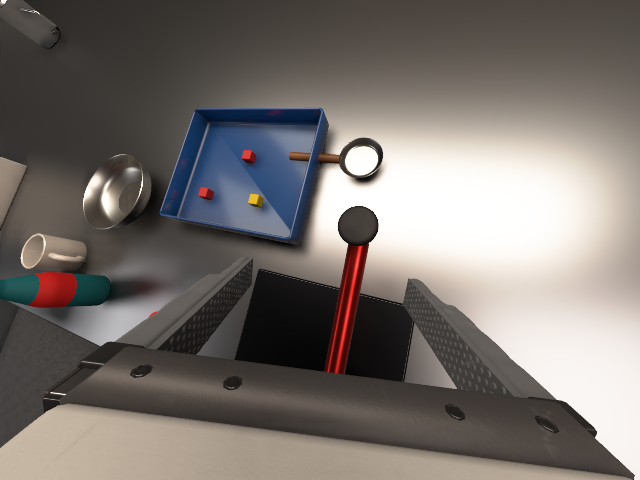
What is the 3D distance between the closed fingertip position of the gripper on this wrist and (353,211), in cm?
6.4

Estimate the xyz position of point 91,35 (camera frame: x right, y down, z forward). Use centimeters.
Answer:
(-68.8, -61.6, 73.7)

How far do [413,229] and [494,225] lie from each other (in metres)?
0.10

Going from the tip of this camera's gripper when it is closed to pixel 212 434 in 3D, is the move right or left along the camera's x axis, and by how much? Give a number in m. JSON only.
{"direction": "left", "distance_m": 0.029}

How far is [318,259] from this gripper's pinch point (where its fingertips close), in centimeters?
17.5

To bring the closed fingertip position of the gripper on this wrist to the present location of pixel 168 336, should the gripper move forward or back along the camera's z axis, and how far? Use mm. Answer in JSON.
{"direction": "back", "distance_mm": 110}

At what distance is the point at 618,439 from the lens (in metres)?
0.25

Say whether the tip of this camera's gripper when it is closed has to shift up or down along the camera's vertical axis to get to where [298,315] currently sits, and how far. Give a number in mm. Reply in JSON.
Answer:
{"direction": "down", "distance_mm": 75}

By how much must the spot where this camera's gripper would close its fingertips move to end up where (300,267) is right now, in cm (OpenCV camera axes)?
(-3.8, 0.9, 18.1)

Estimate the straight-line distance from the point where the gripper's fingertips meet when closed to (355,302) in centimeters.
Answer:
4.0

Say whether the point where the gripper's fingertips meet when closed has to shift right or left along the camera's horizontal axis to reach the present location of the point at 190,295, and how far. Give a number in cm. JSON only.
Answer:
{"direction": "left", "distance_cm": 7.5}

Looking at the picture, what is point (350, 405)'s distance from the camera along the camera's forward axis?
2.44 inches

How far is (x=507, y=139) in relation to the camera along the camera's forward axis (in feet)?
1.11

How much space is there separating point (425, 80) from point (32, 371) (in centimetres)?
282.5

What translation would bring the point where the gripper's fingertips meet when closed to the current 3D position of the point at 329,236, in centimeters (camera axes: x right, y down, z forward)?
(0.7, -4.0, 17.8)

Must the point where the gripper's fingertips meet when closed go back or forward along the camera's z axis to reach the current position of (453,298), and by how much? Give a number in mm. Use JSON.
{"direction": "forward", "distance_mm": 111}

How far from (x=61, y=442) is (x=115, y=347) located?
44 mm

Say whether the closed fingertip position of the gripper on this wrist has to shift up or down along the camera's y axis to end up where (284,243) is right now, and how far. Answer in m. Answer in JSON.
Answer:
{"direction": "up", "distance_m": 0.029}

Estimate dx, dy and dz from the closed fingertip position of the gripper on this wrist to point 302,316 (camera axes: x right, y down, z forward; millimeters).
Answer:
(-33, 76, 148)

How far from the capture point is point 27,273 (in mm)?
584
